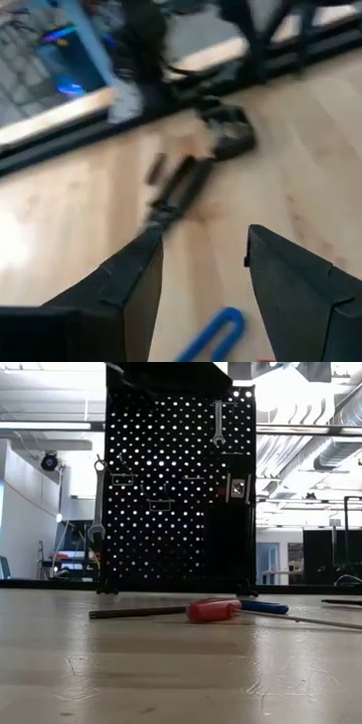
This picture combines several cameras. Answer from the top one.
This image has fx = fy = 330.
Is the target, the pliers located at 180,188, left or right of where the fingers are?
Left.
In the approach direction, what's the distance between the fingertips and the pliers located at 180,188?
Approximately 282 millimeters.
